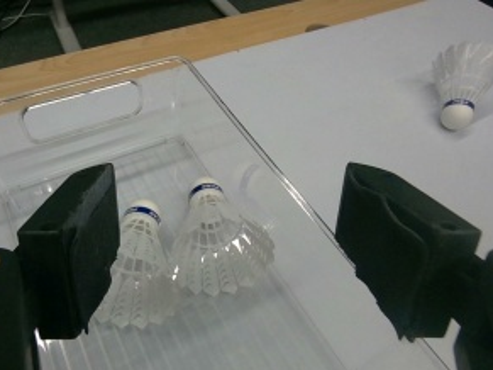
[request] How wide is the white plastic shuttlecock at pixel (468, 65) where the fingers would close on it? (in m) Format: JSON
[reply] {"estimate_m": 0.057}
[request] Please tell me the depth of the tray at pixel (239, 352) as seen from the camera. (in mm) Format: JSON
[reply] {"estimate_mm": 222}
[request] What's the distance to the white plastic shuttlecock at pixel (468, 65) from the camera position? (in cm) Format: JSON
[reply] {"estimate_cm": 35.2}
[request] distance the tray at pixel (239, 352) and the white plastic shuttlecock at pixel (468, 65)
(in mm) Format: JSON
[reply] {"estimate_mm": 349}
